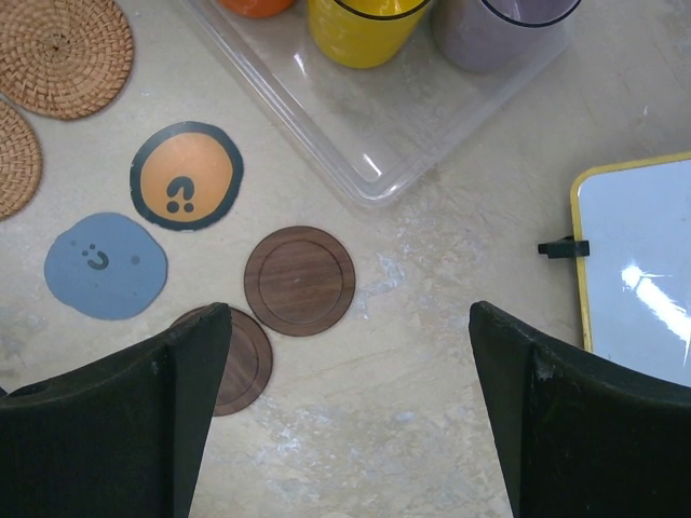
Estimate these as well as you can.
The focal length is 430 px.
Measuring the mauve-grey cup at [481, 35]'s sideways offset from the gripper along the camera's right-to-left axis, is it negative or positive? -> Negative
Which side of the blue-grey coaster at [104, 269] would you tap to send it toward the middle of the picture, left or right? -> Left
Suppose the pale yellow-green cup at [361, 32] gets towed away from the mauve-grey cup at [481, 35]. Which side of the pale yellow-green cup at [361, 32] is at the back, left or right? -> Right
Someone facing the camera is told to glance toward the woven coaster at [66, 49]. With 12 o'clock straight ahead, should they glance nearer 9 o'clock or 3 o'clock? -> 3 o'clock
